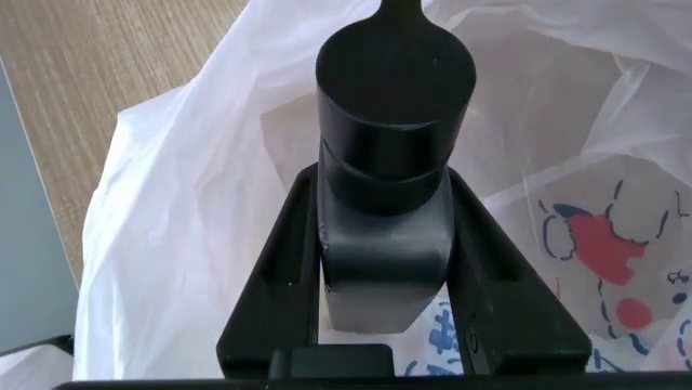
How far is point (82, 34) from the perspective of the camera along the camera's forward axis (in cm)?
19.2

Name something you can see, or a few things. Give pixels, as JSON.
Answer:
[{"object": "dark bottle", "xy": [395, 98]}]

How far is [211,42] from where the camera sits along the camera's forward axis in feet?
0.645

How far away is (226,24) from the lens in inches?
7.94

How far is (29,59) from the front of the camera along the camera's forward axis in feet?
0.608

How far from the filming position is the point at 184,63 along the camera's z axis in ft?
0.636

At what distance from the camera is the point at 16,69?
18.4 centimetres
